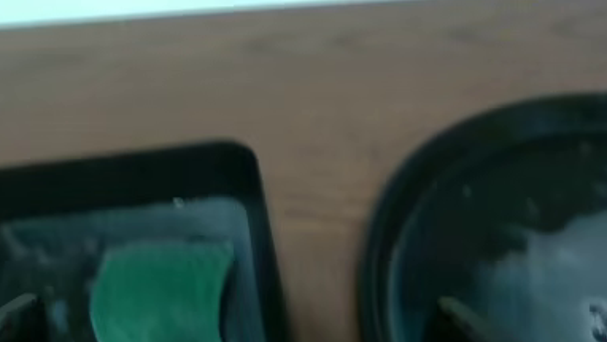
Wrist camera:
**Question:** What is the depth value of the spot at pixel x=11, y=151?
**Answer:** 37.7 cm

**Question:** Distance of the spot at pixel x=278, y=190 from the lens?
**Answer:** 34.1 cm

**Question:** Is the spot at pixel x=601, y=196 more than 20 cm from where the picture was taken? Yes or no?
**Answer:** yes

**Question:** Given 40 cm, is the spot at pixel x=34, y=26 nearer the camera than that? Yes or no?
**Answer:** no

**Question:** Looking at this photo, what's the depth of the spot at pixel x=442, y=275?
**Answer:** 28.2 cm

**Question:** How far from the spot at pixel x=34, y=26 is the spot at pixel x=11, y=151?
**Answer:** 26.1 cm

